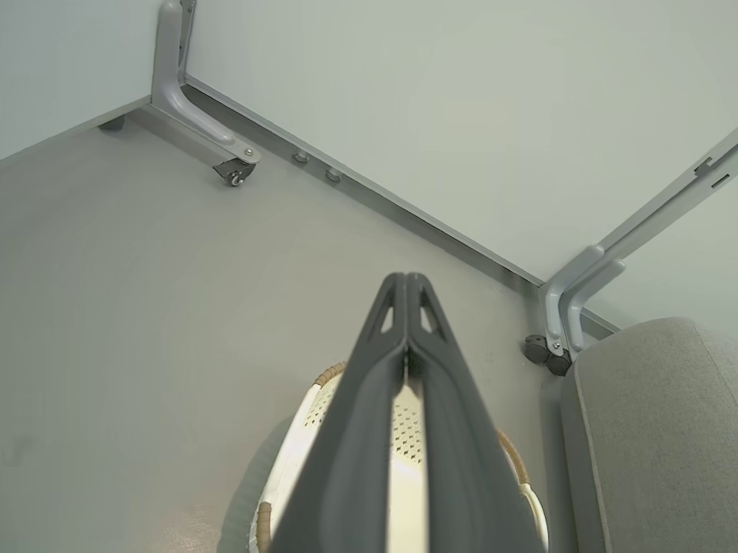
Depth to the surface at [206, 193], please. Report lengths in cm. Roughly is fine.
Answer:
72 cm
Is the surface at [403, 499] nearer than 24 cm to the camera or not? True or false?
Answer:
false
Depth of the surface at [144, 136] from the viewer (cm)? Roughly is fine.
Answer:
73 cm
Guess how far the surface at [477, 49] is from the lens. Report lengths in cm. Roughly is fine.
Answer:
62 cm
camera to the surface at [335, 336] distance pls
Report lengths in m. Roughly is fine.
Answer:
0.65 m
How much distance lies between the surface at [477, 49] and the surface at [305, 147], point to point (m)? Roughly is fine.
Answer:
0.40 m
